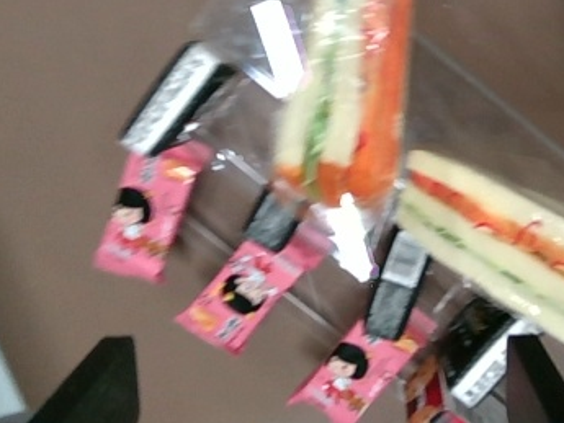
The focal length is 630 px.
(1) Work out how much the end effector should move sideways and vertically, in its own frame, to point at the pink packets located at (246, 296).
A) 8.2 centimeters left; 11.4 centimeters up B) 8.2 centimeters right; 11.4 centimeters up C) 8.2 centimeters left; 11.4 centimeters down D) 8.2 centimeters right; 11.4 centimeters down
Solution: C) 8.2 centimeters left; 11.4 centimeters down
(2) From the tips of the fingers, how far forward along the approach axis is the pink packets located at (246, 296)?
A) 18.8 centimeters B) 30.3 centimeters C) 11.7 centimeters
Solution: B) 30.3 centimeters
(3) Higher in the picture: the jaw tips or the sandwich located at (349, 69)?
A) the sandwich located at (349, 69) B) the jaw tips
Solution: A) the sandwich located at (349, 69)
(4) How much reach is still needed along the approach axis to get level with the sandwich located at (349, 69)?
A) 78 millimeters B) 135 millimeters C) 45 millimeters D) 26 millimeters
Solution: B) 135 millimeters
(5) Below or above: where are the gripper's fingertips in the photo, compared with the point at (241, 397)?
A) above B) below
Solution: A) above
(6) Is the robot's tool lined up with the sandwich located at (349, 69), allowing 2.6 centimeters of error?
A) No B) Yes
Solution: A) No
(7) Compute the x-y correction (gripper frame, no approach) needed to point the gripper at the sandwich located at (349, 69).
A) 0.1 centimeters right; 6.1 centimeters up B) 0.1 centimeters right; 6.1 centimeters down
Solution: A) 0.1 centimeters right; 6.1 centimeters up
